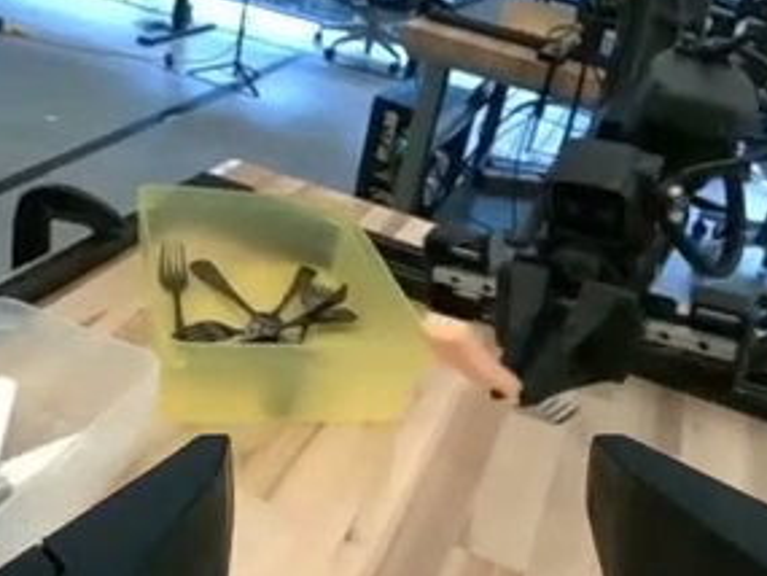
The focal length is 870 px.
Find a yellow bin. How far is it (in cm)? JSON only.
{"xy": [337, 378], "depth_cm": 58.2}
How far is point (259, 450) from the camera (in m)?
0.563
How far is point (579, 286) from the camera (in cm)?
45.7
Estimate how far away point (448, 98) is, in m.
2.566
